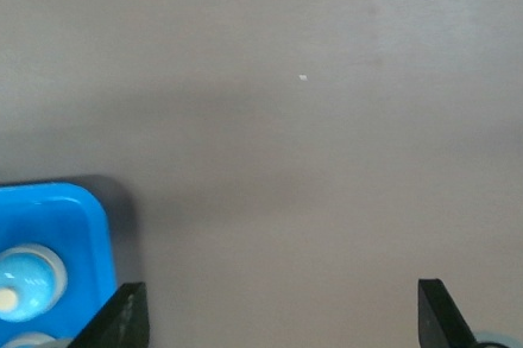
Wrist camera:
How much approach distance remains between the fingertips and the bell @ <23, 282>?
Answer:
21.2 centimetres
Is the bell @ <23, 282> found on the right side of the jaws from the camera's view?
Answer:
no
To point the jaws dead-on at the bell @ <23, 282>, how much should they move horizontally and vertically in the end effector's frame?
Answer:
left by 23.2 centimetres / down by 10.0 centimetres
